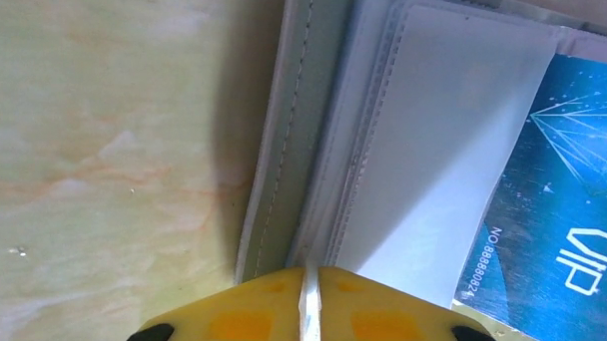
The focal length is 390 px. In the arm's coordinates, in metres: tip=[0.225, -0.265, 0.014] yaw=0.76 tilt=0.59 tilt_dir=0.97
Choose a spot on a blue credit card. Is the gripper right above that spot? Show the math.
Blue credit card: pixel (544, 271)
Going straight down, the gripper lands at: (310, 261)
Error right in the image ~ 0.060 m
Error up in the image ~ -0.011 m
Image right, in the arm's axes = (cos(yaw), sin(yaw)) = (cos(0.76), sin(0.76)) = (0.725, 0.689)
Image up, in the arm's axes = (-sin(yaw), cos(yaw)) = (-0.689, 0.725)
Move = error right * image right + error up * image up = 0.060 * (0.725, 0.689) + (-0.011) * (-0.689, 0.725) = (0.051, 0.033) m
New position = tip + move = (0.225, -0.265) + (0.051, 0.033) = (0.276, -0.232) m
Distance to move = sqrt(0.051**2 + 0.033**2) = 0.061 m
Lined up (within 0.02 m)? 0.061 >= 0.02, so no
